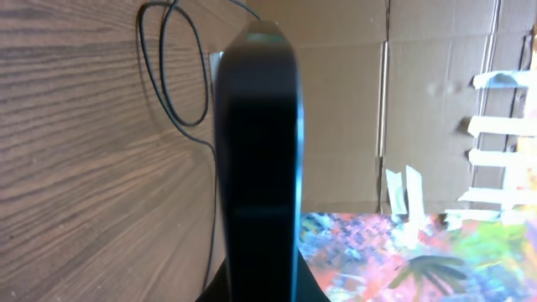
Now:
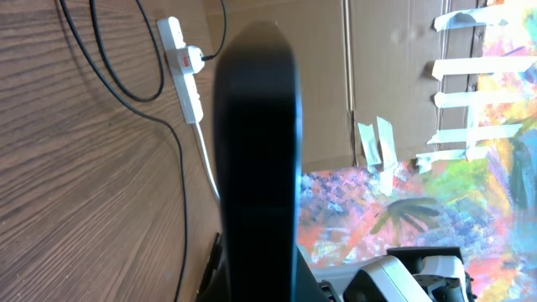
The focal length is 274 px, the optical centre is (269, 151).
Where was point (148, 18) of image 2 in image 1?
[203, 51]
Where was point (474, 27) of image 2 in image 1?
[515, 88]
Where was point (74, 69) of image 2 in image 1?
[139, 92]
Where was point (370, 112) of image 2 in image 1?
[399, 160]
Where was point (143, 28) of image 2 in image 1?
[197, 60]
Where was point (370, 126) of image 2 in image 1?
[398, 174]
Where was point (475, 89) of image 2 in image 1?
[514, 150]
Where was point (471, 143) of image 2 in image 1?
[508, 206]
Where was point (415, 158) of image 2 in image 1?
[444, 214]
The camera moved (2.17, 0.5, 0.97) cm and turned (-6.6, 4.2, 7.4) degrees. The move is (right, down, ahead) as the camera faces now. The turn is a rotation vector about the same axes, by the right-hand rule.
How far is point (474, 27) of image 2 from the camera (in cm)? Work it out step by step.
In image 1: (515, 88)
Lens distortion: small
Without the rotation = (515, 88) rotated by (6.6, -4.2, -7.4) degrees = (478, 29)
Disparity in x = 478 - 474 = 4 px, too small to triangulate
Depth ≈ 85.2 cm
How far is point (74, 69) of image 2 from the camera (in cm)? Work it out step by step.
In image 1: (139, 92)
Lens distortion: small
Without the rotation = (139, 92) rotated by (6.6, -4.2, -7.4) degrees = (100, 75)
Disparity in x = 100 - 74 = 26 px
Pixels from centre = 100 - 269 = -169 px
Depth = (focal length · move right - pixels from centre · move ahead) / disparity = (274 · 2.17 - (-169) · 0.97) / 26 = (594.58 - (-163.93)) / 26 = 758.51 / 26 = 29.2 cm
